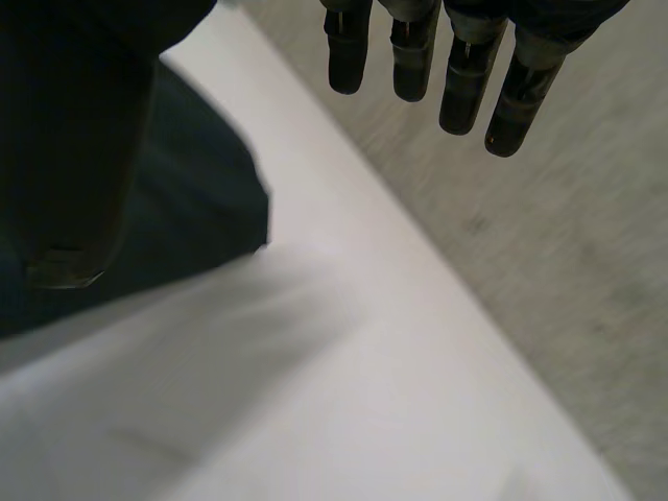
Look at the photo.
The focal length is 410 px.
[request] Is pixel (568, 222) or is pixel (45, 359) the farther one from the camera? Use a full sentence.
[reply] Comparing pixel (45, 359) and pixel (568, 222), the more distant object is pixel (568, 222).
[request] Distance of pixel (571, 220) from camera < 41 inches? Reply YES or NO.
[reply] YES.
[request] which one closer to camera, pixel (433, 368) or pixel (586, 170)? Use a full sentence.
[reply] The nearer to the camera, of pixel (433, 368) and pixel (586, 170), is pixel (433, 368).
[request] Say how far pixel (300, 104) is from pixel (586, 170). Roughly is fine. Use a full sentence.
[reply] Taking depth into account, pixel (300, 104) and pixel (586, 170) are 16 inches apart.
